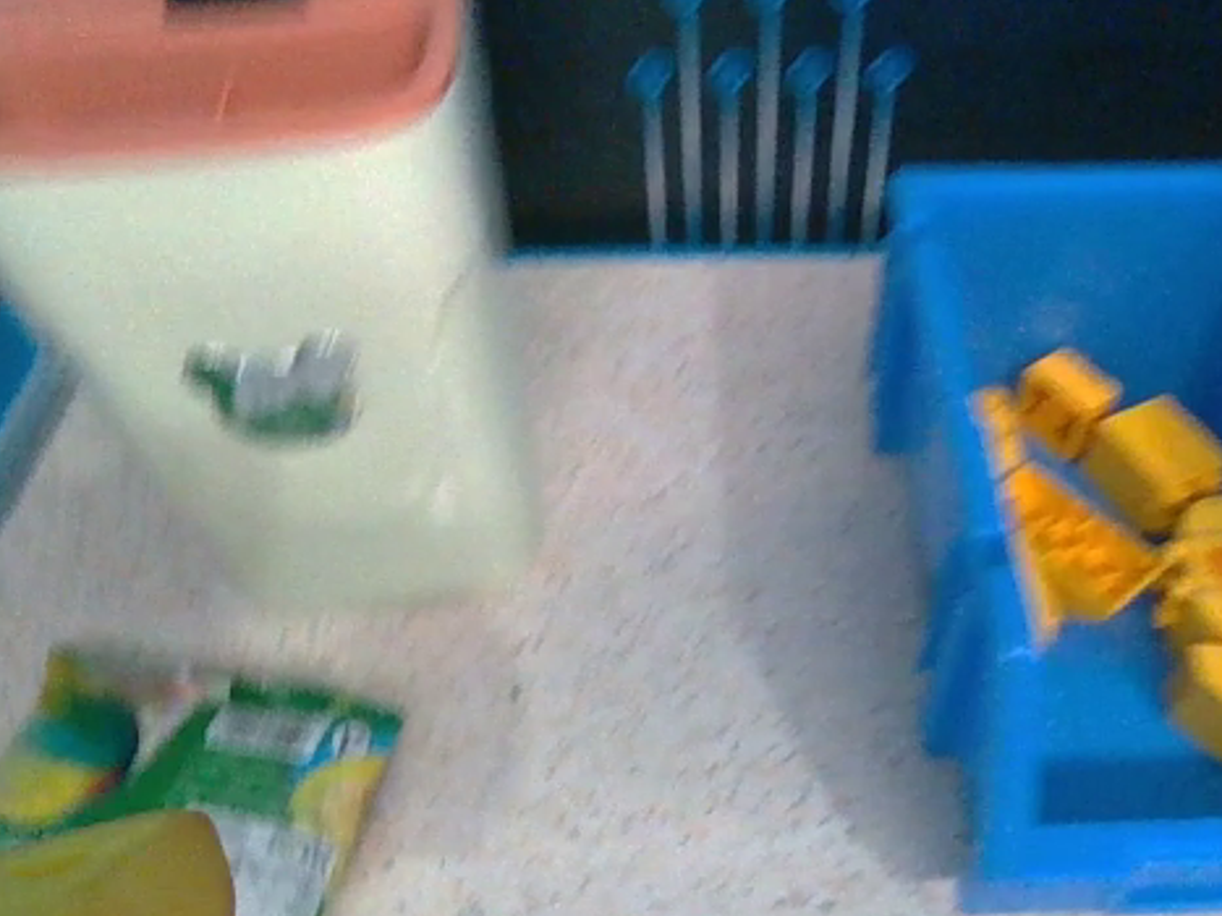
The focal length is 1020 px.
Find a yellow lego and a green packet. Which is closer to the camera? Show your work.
Yellow lego: pixel (1150, 459), depth: about 38.4 cm
Green packet: pixel (126, 734), depth: about 32.9 cm
Comparison: 32.9 < 38.4
Closer to the camera: green packet
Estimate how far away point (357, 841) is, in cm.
33.1
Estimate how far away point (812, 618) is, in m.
0.383
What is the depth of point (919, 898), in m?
0.317
